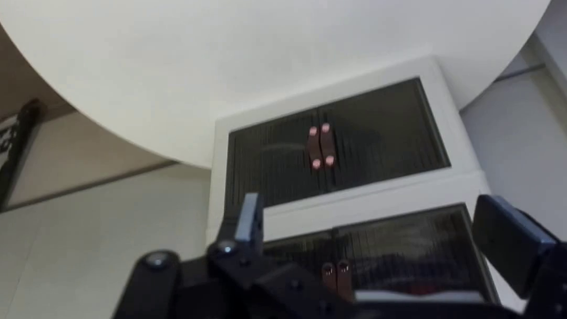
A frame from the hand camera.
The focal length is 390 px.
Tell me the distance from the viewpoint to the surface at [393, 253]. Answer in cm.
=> approximately 53.5 cm
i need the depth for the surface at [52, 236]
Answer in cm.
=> approximately 128.5 cm
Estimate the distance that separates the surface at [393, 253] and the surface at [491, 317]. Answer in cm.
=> approximately 46.8 cm
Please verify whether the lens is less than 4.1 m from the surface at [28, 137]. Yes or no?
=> yes
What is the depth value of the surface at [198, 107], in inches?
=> approximately 32.4 in
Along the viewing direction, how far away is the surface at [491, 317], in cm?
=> approximately 9.0 cm
